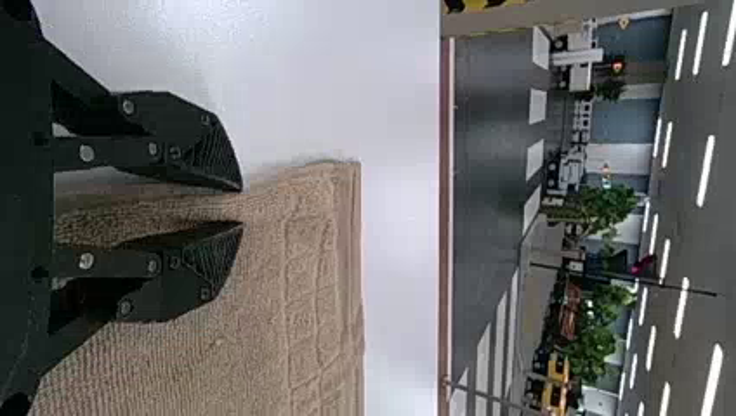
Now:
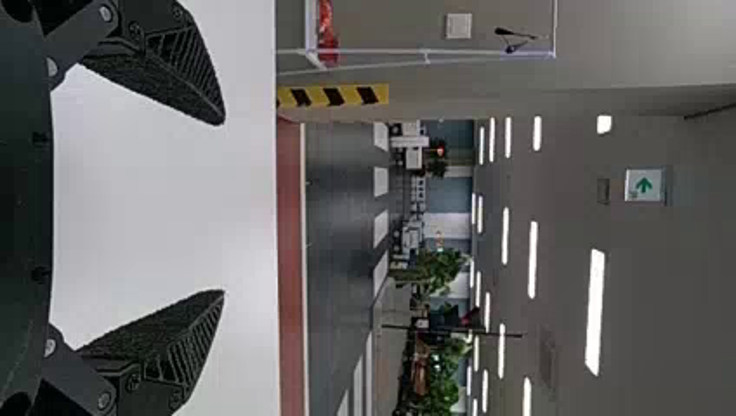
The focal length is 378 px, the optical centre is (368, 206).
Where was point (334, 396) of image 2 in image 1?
[476, 327]
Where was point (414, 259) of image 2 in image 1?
[572, 195]
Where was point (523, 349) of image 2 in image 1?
[717, 310]
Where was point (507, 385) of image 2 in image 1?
[685, 348]
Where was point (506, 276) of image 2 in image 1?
[698, 221]
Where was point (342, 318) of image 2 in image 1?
[488, 252]
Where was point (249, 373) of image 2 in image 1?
[405, 301]
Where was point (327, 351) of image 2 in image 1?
[471, 283]
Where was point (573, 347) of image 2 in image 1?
out of view
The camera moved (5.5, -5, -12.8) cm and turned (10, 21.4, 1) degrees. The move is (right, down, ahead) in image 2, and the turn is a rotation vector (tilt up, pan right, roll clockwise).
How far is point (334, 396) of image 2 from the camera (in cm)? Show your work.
Same point in image 1: (476, 327)
Lens distortion: small
Corrected for the turn = (476, 327) rotated by (-10, -21.4, -1) degrees = (337, 398)
Disparity in x = 337 - 334 = 3 px, too small to triangulate
Depth by eye ~ 414.5 cm
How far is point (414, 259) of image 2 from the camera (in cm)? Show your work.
Same point in image 1: (572, 195)
Lens distortion: small
Corrected for the turn = (572, 195) rotated by (-10, -21.4, -1) degrees = (415, 258)
Disparity in x = 415 - 414 = 1 px, too small to triangulate
Depth by eye ~ 965.5 cm
